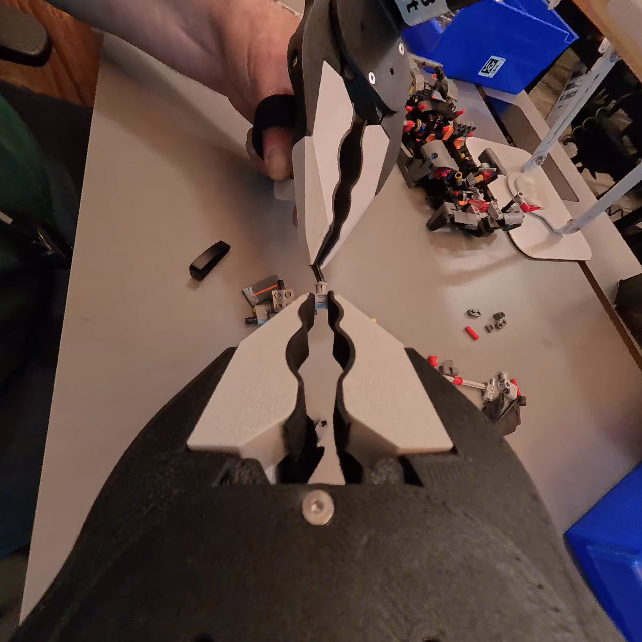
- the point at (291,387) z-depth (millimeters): 79
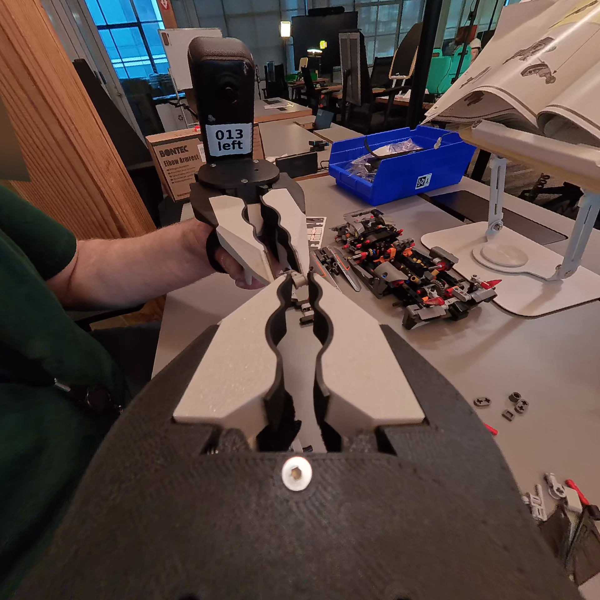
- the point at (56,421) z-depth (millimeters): 227
